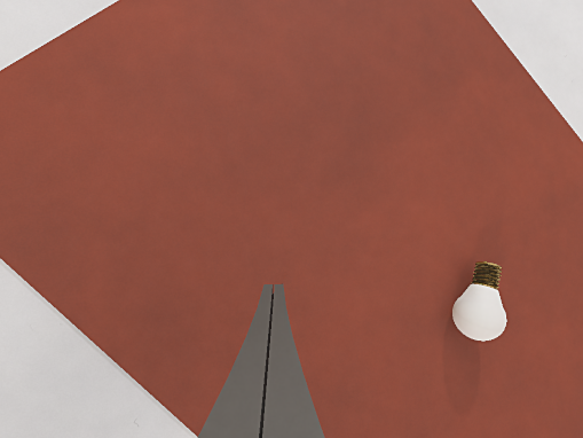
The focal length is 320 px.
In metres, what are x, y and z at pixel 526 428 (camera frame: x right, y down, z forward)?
(0.175, 0.156, 0.240)

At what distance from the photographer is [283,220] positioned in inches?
8.16

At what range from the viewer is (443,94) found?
0.257m

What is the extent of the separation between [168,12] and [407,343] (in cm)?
26.7

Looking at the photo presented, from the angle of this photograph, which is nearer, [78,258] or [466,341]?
[78,258]

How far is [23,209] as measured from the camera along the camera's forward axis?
0.553 ft

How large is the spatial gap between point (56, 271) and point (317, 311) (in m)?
0.148

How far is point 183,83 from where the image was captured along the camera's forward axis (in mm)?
200

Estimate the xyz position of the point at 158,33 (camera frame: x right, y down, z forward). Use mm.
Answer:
(-82, -114, 199)

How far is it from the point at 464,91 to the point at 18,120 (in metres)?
0.306

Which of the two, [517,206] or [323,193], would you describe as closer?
[323,193]

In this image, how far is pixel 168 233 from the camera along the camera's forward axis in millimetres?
187

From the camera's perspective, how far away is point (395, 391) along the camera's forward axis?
0.704 ft

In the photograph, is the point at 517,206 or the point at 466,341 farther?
the point at 517,206

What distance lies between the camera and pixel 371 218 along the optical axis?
226 mm

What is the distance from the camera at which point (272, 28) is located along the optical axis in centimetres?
22.2

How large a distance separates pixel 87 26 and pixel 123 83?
3.8cm
